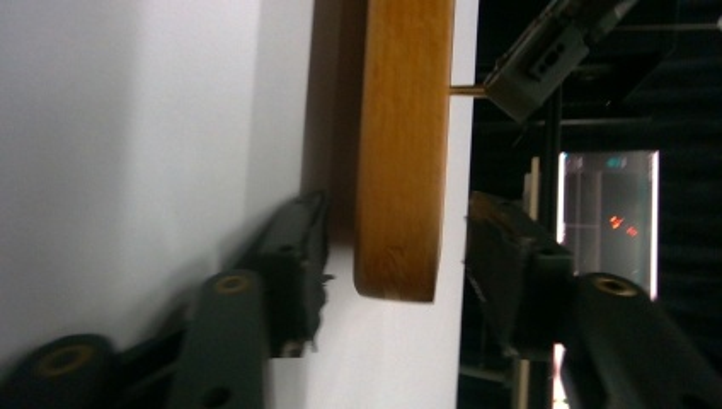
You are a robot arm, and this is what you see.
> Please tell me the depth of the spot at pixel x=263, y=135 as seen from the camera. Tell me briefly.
From the viewpoint of this photo, the spot at pixel x=263, y=135 is 0.088 m away.
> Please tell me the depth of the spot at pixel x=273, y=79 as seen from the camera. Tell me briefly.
From the viewpoint of this photo, the spot at pixel x=273, y=79 is 0.090 m away.
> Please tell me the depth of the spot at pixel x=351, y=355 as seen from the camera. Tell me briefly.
From the viewpoint of this photo, the spot at pixel x=351, y=355 is 0.148 m away.
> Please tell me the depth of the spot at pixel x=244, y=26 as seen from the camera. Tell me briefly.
From the viewpoint of this photo, the spot at pixel x=244, y=26 is 0.080 m away.
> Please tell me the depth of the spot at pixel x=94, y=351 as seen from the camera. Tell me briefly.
From the viewpoint of this photo, the spot at pixel x=94, y=351 is 0.045 m away.
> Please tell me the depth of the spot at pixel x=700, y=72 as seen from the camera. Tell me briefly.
From the viewpoint of this photo, the spot at pixel x=700, y=72 is 1.708 m away.
